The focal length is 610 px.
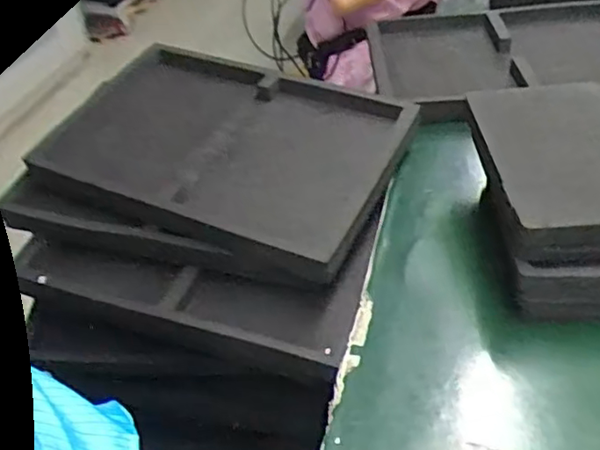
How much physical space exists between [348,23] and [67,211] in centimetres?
81.8

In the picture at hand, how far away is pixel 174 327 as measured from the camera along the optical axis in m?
0.719

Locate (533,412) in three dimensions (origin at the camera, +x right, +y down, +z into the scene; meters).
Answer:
(0.196, 0.157, 0.515)

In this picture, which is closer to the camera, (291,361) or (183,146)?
(291,361)

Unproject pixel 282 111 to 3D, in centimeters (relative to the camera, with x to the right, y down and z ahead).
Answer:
(-2.6, -16.7, 90.0)

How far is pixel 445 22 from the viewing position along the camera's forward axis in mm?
1103

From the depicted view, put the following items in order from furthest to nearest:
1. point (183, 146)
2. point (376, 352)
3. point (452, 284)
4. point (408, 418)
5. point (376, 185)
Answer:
1. point (183, 146)
2. point (376, 185)
3. point (452, 284)
4. point (376, 352)
5. point (408, 418)

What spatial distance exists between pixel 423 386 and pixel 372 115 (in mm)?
413

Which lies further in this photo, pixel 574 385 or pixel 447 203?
pixel 447 203

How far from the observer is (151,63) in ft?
3.262

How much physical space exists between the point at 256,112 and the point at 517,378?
1.785 ft

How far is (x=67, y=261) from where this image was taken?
0.774 meters

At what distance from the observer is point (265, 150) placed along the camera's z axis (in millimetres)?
824

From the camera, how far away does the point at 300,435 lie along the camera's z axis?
91.2 cm

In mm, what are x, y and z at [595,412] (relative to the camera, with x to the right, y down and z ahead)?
(242, 154, 504)

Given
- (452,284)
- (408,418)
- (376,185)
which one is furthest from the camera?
(376,185)

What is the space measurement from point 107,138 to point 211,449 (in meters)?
0.536

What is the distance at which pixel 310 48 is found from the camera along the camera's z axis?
1.512m

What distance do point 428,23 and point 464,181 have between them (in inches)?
18.08

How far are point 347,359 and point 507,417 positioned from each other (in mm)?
147

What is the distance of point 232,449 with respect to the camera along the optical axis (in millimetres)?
1015

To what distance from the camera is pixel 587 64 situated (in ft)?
3.007

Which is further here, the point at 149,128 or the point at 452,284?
the point at 149,128
